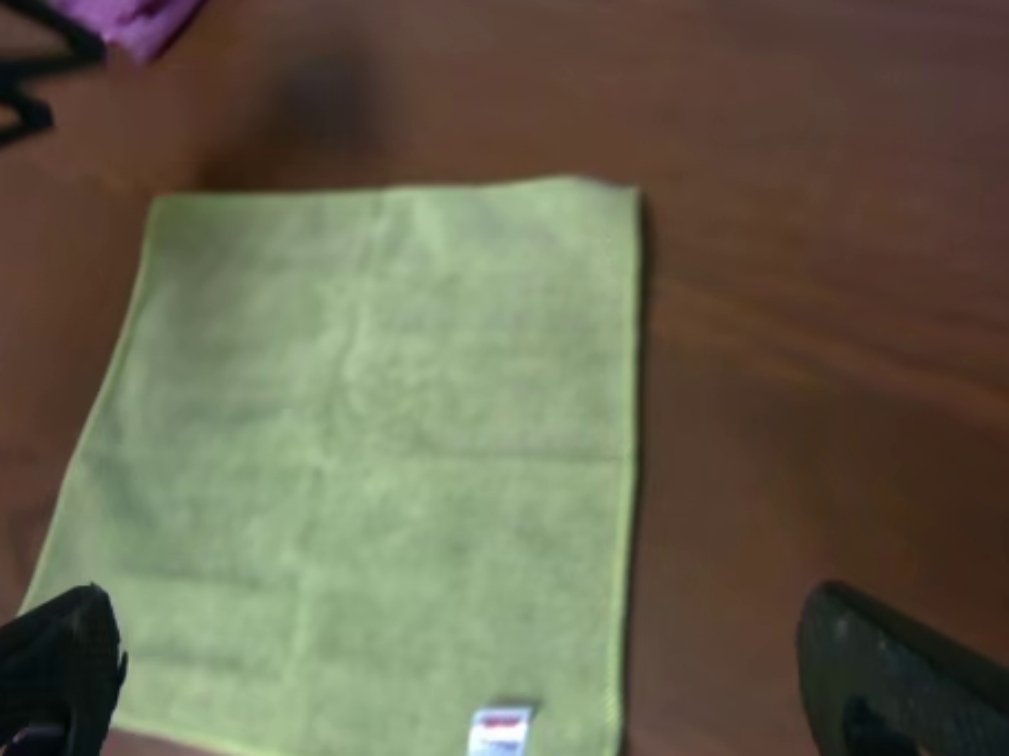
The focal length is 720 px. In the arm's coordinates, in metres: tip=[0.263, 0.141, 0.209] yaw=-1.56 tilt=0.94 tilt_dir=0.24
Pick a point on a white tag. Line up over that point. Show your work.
White tag: pixel (501, 728)
Where the gripper would land: (609, 712)
Gap right in the image ≈ -0.044 m
Gap up in the image ≈ -0.007 m
Image right, in the arm's axes = (cos(yaw), sin(yaw)) = (cos(-1.56), sin(-1.56)) = (0.011, -1.000)
Image up, in the arm's axes = (-sin(yaw), cos(yaw)) = (1.000, 0.011)
Move = gap right × image right + gap up × image up = -0.044 × (0.011, -1.000) + (-0.007) × (1.000, 0.011) = (-0.007, 0.044) m
Goal = tip + move = (0.263, 0.141) + (-0.007, 0.044) = (0.256, 0.185) m
Distance to move = √((-0.007)² + 0.044²) = 0.045 m
Already lined up (within 0.02 m)? 0.045 ≥ 0.02, so no
